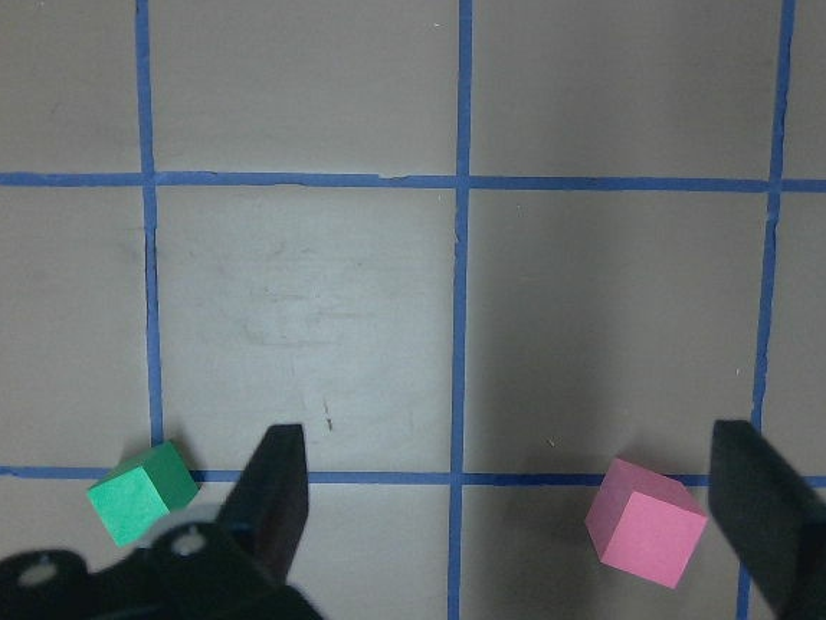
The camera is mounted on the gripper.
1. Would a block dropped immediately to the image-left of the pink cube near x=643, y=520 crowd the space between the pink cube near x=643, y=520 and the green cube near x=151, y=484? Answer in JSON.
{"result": "yes"}
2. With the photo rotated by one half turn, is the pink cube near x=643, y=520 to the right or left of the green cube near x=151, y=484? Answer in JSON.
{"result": "left"}
